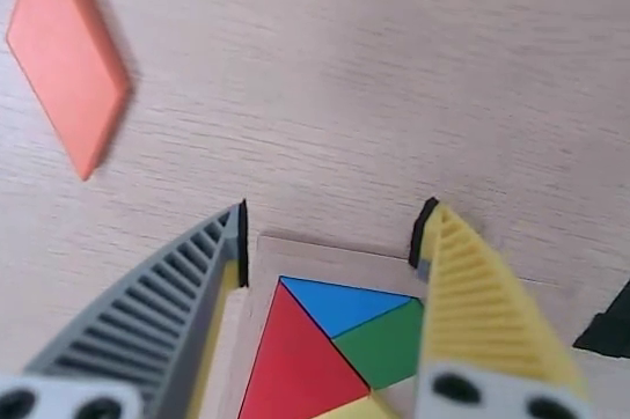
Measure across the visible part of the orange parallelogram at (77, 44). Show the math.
True span ≈ 2.7 cm
Edges: (22, 70), (108, 30)
Span in the image = √((108 − 22)² + (70 − 30)²) = 95 px
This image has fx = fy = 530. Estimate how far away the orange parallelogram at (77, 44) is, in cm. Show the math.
Distance = focal length × true span ÷ span in the image = 530 × 2.7 ÷ 95 = 15.1 cm
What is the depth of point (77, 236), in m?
0.183
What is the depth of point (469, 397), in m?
0.075
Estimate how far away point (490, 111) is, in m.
0.157
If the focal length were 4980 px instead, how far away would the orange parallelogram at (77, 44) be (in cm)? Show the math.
Distance = focal length × true span ÷ span in the image = 4980 × 2.7 ÷ 95 = 141.5 cm
